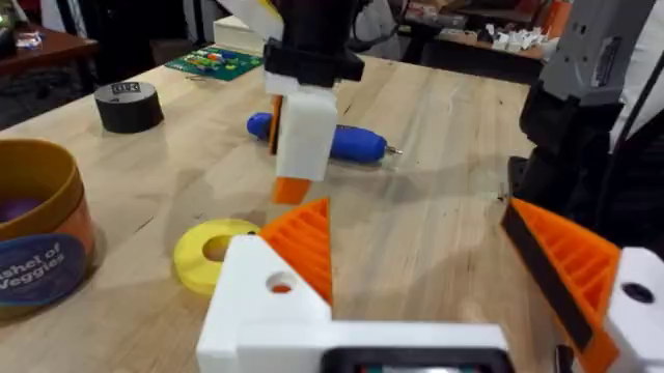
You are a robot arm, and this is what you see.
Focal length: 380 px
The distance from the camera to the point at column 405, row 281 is 370 mm.
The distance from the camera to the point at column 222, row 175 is 495 mm.
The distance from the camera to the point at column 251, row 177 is 495 mm.
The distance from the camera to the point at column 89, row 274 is 351 mm.
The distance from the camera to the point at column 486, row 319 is 342 mm.
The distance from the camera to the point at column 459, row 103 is 752 mm.
